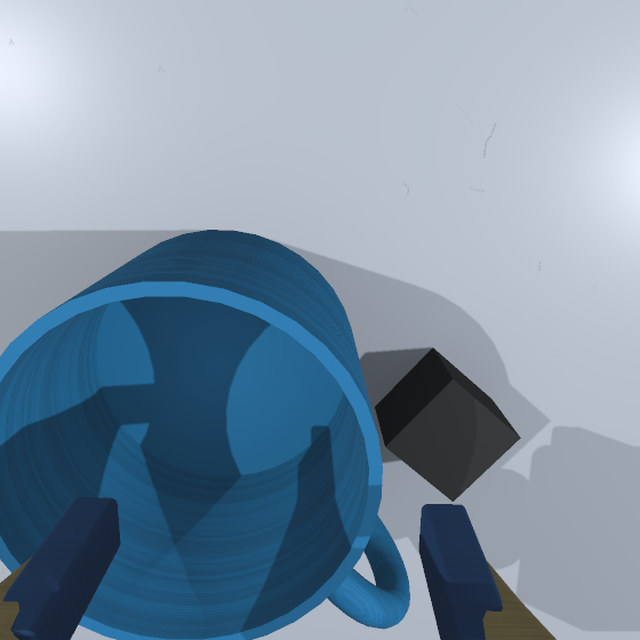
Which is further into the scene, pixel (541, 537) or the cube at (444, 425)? Pixel (541, 537) is the more distant one.
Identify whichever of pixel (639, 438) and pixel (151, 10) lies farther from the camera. Pixel (639, 438) is deeper.
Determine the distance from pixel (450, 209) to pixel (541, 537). Somewhere around 13.0cm.
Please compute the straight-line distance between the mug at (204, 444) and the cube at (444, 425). Straight line: 8.4cm.
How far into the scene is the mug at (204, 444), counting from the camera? Somewhere near 20.8cm.
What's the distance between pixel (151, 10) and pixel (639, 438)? Around 21.6cm.
